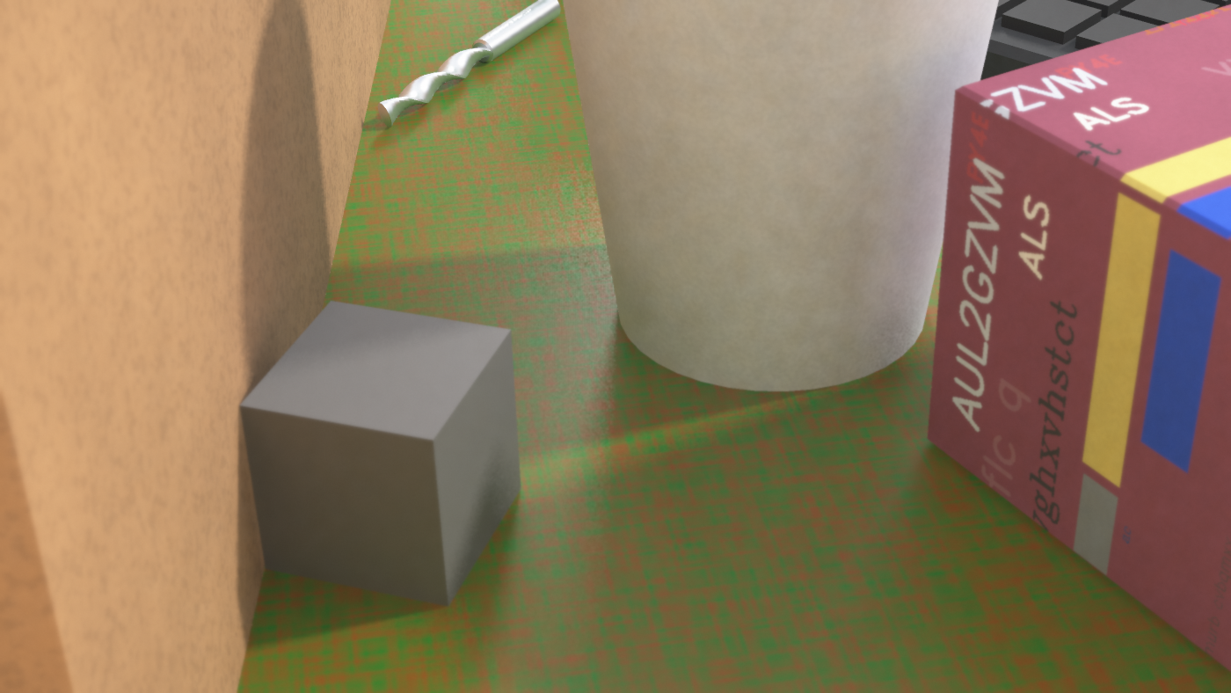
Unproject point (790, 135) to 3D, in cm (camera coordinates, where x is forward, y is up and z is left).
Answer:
(29.8, 3.3, -2.7)

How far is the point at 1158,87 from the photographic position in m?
0.28

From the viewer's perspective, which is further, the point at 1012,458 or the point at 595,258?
the point at 595,258

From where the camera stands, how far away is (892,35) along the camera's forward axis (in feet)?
0.95

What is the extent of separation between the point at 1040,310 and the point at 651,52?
2.83 inches

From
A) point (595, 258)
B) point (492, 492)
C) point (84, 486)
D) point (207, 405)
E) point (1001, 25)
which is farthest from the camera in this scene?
point (1001, 25)

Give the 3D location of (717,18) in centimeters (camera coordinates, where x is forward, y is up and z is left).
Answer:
(28.7, 5.0, -1.5)

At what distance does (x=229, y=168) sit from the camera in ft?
0.91

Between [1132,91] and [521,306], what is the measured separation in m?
0.13

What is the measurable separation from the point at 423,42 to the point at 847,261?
18.1 centimetres

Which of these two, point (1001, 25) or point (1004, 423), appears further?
point (1001, 25)

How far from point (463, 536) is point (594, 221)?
11.4cm

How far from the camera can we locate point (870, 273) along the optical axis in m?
0.32

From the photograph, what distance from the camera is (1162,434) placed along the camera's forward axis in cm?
26.6

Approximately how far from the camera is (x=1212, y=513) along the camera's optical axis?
262 mm

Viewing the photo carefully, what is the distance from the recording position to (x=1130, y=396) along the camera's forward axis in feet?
0.89

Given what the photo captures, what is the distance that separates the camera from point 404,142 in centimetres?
41.8
